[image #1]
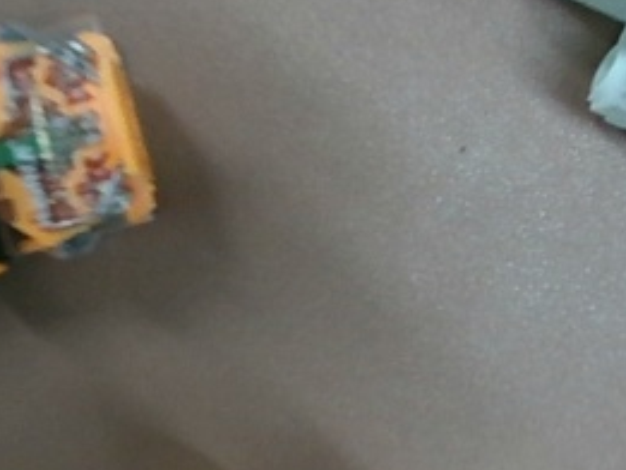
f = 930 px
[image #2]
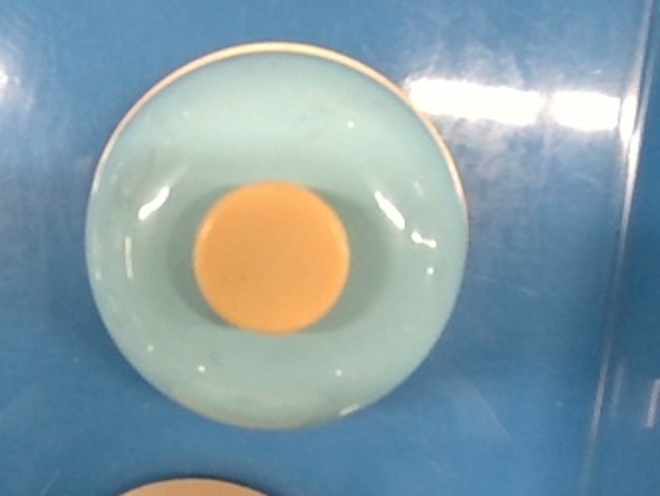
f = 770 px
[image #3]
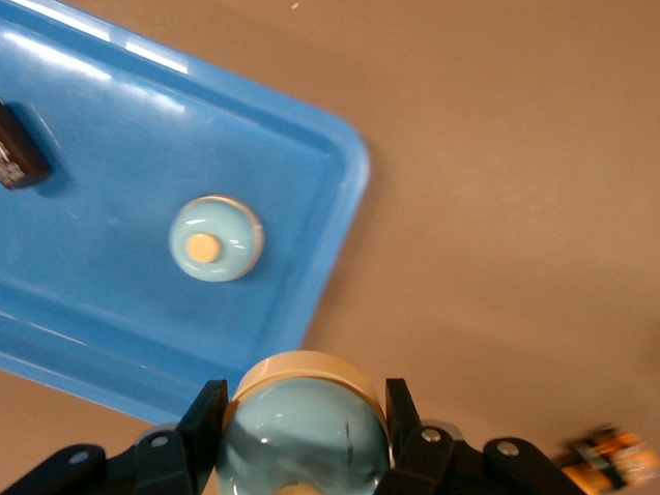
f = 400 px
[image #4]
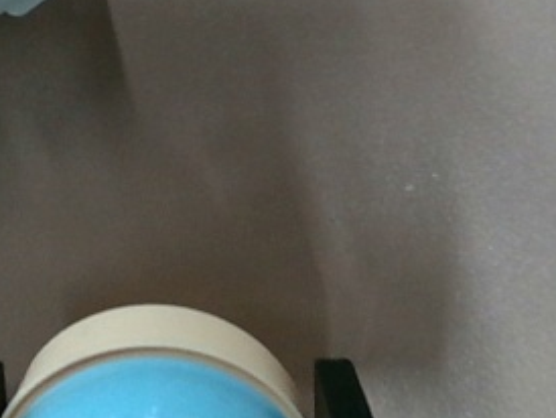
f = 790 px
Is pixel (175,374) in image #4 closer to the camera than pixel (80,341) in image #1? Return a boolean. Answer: true
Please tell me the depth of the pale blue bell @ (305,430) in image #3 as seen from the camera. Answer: 12.2 centimeters
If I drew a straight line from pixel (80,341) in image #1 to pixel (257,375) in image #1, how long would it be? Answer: 3.4 centimeters
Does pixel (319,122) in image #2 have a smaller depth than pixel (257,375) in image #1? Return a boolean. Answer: true
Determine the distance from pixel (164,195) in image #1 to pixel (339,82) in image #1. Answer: 3.7 centimeters
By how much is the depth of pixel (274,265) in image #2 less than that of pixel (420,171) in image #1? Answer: 7.2 centimeters
